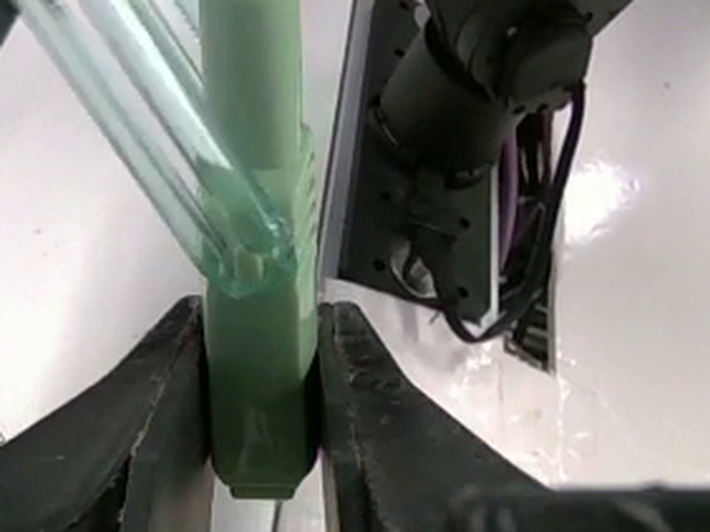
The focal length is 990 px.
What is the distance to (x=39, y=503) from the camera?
0.074 meters

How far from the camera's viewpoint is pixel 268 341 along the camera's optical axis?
116 millimetres

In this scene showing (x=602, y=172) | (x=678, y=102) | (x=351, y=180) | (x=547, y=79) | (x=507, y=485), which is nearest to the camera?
(x=507, y=485)

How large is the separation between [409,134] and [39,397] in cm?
21.0

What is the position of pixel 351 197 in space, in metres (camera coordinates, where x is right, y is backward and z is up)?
(-0.002, -0.449, 0.031)

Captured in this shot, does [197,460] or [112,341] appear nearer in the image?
[197,460]

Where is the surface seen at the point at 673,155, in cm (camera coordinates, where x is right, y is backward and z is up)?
(18.5, -58.1, 6.5)

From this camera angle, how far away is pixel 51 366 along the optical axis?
1.143ft

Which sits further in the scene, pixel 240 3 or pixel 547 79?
pixel 547 79

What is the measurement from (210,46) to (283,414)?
0.148ft

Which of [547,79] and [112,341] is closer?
[112,341]

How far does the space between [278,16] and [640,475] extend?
1.247ft

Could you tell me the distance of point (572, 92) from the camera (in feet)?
1.353

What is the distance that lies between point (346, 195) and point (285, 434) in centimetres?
33.8

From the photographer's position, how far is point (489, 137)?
0.451 meters

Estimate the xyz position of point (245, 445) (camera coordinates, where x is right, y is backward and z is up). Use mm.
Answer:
(-13, -119, -21)

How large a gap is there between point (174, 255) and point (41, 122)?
8.1 centimetres

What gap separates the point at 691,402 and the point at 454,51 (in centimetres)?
20.6

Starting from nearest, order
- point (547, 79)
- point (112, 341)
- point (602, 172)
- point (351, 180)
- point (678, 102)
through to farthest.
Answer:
point (112, 341), point (547, 79), point (351, 180), point (602, 172), point (678, 102)

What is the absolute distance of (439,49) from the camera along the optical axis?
0.435m

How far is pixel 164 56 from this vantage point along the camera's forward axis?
0.318ft

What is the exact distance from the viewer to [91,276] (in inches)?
14.76

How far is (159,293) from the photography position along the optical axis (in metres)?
0.384
